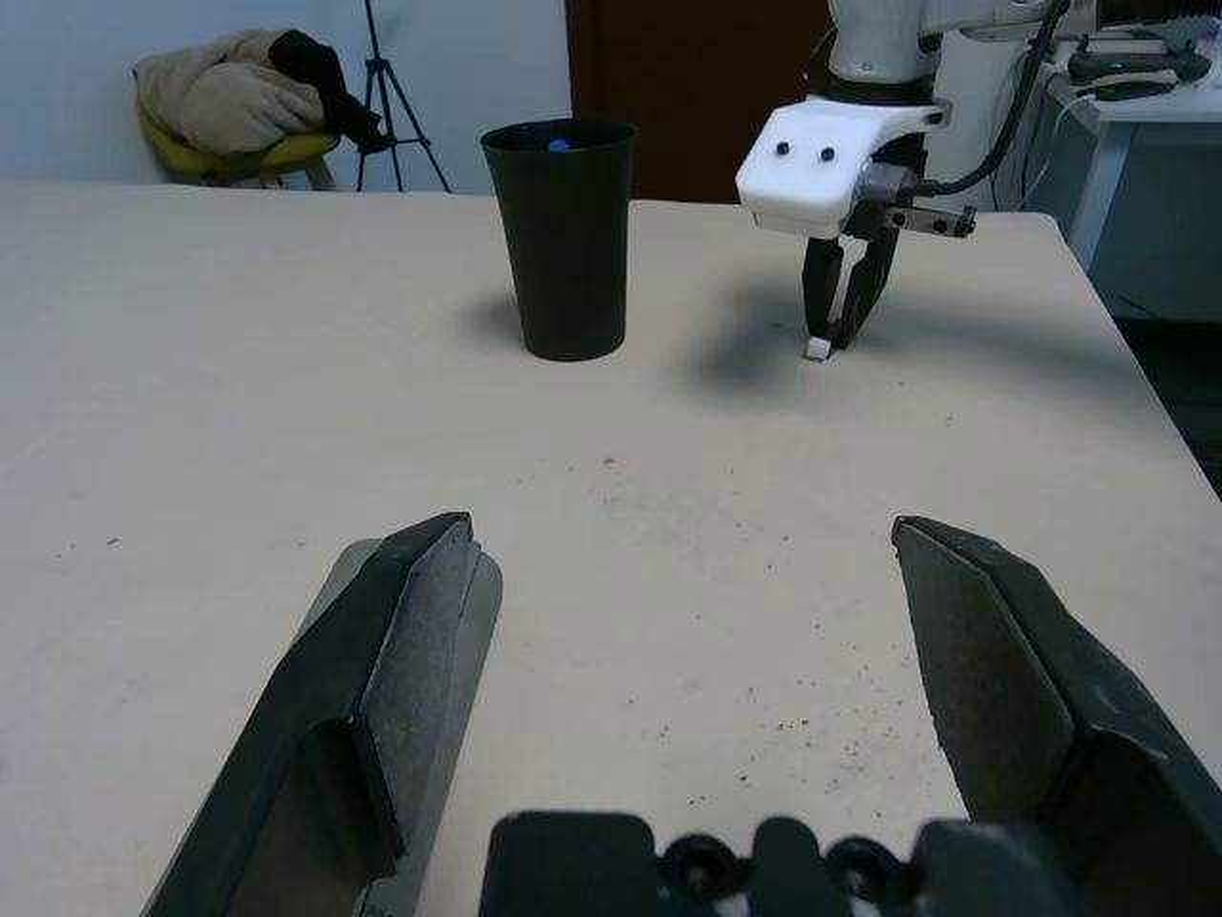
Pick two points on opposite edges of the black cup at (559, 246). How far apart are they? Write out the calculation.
Real size ~ 12.8 cm
Endpoints: (559, 121), (559, 360)
Size in pixels = 360 - 121 = 239 px
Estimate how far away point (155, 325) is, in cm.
48.7
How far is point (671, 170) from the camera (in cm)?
203.9
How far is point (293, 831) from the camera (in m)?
0.07
